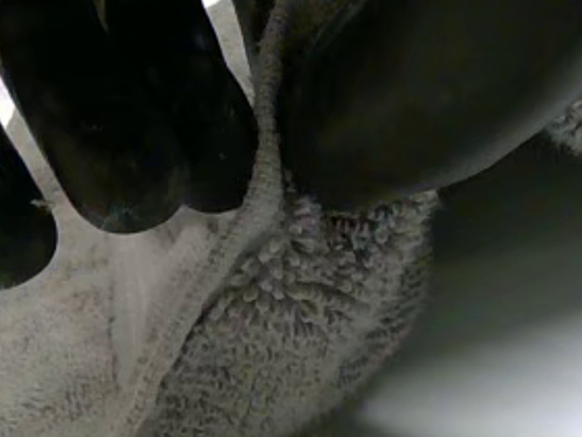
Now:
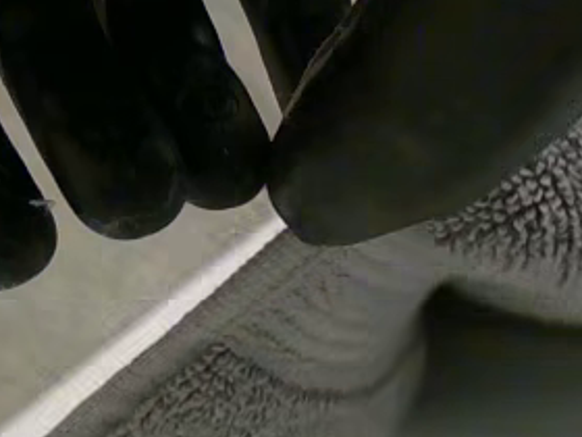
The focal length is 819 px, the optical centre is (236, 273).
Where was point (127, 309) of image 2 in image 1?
out of view
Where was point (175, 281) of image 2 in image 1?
out of view
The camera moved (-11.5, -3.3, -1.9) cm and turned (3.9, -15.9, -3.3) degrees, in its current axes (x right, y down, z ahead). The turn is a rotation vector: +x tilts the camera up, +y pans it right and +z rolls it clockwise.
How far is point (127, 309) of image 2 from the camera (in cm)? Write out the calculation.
In image 1: out of view, so can't triangulate
Estimated depth ≈ 70.5 cm
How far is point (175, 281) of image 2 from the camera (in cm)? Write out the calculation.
In image 1: out of view, so can't triangulate
Estimated depth ≈ 72.0 cm
